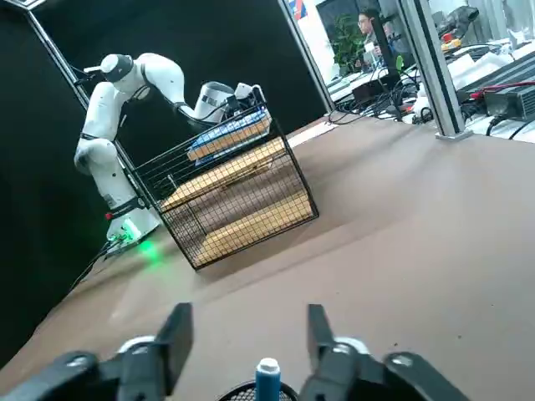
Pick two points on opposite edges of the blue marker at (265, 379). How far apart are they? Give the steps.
Physical size ≈ 1.3 cm
Opposite edges: (255, 379), (280, 379)
Apparent size = 280 - 255 = 25 px
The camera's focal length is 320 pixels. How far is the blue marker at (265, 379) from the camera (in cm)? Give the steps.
Distance from the camera = focal length × physical size / apparent size = 320 × 1.3 / 25 = 16.6 cm
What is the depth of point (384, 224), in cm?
51.3
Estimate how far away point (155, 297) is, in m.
0.69
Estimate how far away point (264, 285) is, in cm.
52.3
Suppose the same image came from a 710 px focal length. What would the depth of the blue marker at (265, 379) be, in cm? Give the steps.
Distance from the camera = focal length × physical size / apparent size = 710 × 1.3 / 25 = 36.9 cm
